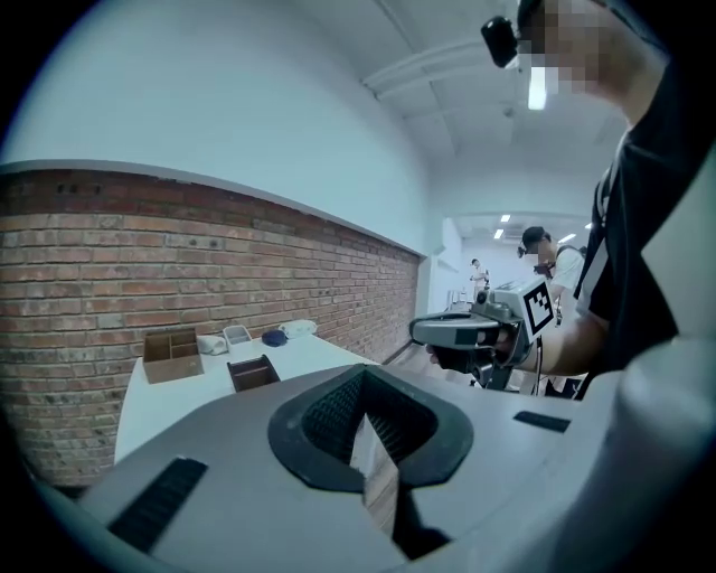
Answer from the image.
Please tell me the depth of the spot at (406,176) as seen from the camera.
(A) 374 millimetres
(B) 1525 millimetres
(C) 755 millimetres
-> (B)
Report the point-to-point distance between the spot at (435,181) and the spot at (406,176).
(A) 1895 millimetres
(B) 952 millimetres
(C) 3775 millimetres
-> (B)
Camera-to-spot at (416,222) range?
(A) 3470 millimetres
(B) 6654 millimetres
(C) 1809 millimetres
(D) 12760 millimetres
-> (C)
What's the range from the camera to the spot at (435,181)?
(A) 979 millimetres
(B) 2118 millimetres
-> (B)
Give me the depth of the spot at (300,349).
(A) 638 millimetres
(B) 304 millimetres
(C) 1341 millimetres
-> (A)
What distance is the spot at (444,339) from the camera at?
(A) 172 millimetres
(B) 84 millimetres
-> (A)
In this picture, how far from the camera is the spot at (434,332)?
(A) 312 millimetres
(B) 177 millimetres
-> (B)
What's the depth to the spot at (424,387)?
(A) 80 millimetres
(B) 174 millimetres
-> (A)
